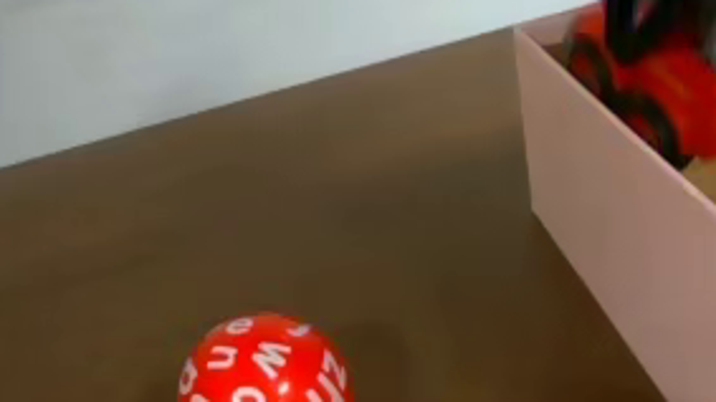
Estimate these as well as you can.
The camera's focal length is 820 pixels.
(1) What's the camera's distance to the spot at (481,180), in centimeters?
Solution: 47.1 cm
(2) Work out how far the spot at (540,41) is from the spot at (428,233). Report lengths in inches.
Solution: 4.6 in
